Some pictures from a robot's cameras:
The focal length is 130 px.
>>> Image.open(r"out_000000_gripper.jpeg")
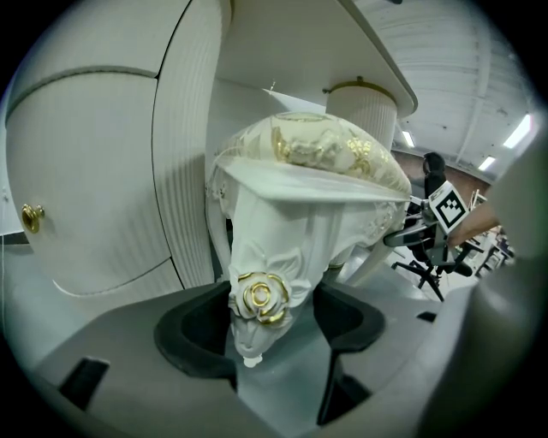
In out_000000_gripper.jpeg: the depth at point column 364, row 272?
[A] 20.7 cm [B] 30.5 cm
[B]
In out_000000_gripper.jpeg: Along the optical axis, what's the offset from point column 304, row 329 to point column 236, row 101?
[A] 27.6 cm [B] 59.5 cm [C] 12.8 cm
[C]
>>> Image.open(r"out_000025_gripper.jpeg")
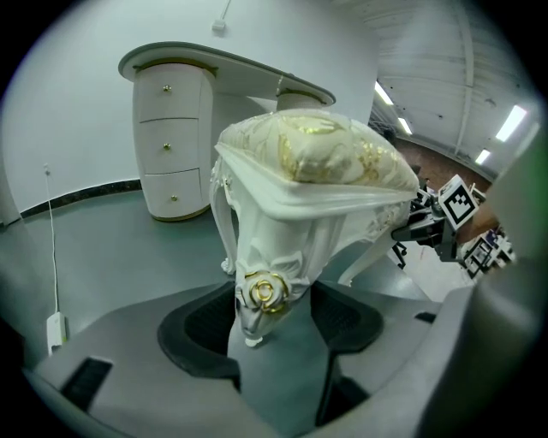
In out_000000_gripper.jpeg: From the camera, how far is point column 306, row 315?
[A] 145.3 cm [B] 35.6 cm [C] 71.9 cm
[B]
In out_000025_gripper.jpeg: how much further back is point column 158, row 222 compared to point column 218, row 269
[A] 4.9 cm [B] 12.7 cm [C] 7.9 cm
[B]
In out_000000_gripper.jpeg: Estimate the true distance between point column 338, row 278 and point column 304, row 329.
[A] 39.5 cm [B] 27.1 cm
[B]
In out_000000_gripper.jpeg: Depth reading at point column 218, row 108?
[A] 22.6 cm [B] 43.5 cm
[B]
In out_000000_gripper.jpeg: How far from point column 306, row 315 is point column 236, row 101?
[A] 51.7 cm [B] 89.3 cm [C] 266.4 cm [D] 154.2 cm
[B]
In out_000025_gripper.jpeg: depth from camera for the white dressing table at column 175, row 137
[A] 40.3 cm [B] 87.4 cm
[A]
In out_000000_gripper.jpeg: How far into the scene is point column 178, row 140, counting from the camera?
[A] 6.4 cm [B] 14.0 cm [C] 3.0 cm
[B]
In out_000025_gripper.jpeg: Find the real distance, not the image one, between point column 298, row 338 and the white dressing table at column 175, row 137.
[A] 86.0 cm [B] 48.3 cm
[A]
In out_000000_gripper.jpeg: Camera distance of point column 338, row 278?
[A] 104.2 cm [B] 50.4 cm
[B]
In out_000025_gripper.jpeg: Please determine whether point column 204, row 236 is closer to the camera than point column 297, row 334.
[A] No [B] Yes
[A]
